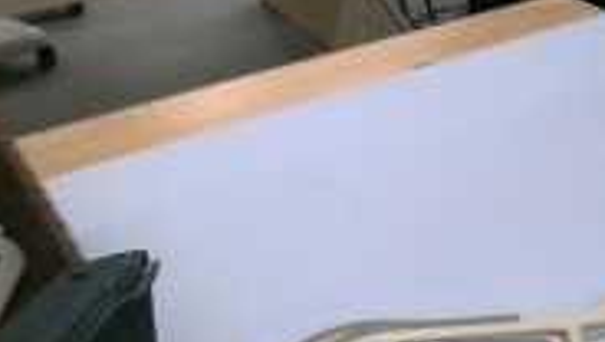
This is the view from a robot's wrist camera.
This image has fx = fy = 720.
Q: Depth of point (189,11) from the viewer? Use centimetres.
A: 225
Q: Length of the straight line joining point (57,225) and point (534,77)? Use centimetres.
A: 45
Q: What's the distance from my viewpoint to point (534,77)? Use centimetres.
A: 58
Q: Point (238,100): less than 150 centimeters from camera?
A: Yes.
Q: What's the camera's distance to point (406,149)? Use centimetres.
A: 49
